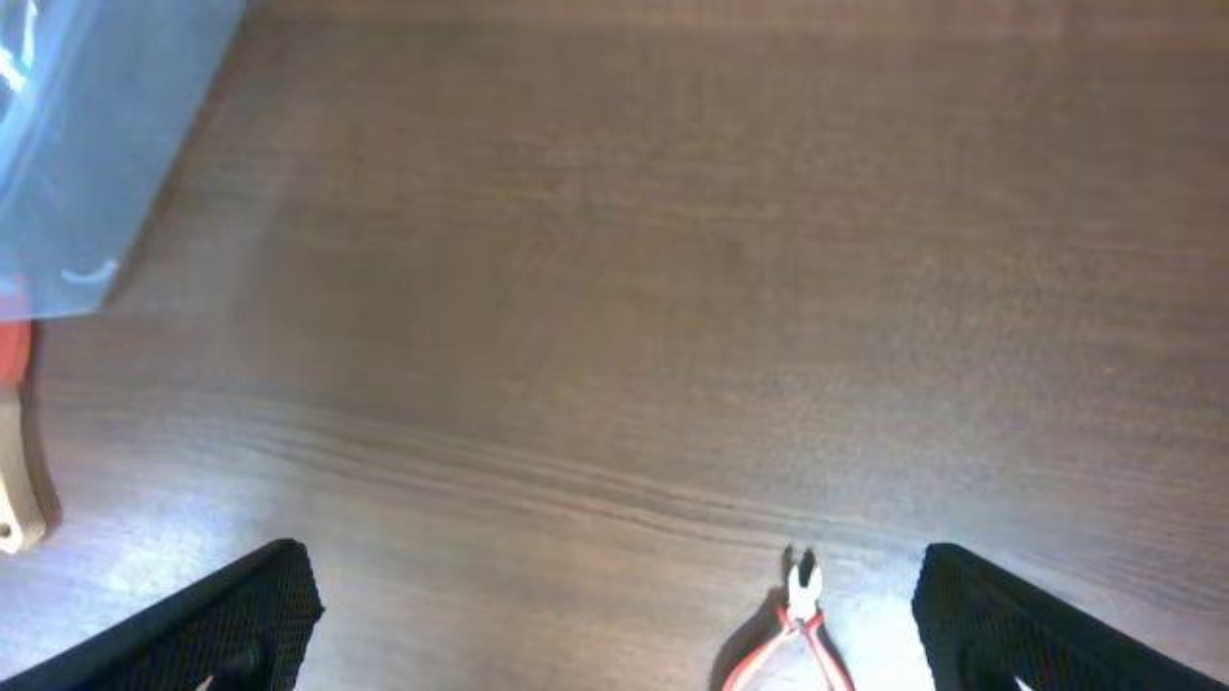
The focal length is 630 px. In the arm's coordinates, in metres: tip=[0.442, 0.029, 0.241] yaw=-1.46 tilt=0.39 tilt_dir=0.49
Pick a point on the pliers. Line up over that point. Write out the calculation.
Pliers: at (799, 615)
Going straight down, the gripper lands at: (681, 379)
Offset right in the picture ≈ 0.065 m
Offset up in the picture ≈ -0.127 m
Picture right, in the arm's axes = (cos(yaw), sin(yaw)) = (cos(-1.46), sin(-1.46)) = (0.111, -0.994)
Picture up, in the arm's axes = (-sin(yaw), cos(yaw)) = (0.994, 0.111)
Move = offset right · picture right + offset up · picture up = 0.065 · (0.111, -0.994) + (-0.127) · (0.994, 0.111) = (-0.119, -0.079) m
Goal = tip + move = (0.442, 0.029) + (-0.119, -0.079) = (0.323, -0.050) m
Distance to move = √((-0.119)² + (-0.079)²) = 0.143 m
Lined up before the move (within 0.02 m)? 0.143 ≥ 0.02, so no
